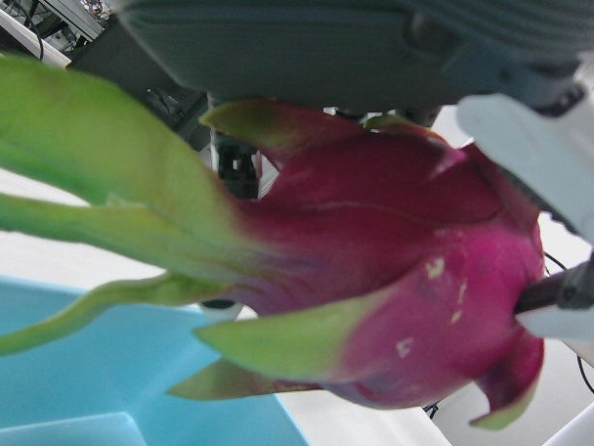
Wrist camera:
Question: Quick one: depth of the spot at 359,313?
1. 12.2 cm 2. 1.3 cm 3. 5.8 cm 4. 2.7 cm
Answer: 1

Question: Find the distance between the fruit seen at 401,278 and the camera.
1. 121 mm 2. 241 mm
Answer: 1

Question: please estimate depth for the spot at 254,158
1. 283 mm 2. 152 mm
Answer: 2

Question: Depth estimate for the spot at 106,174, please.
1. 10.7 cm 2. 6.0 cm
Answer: 1

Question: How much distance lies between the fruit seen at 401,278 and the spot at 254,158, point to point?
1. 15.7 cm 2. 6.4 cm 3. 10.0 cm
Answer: 2

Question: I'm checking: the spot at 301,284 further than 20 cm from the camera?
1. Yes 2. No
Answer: 2

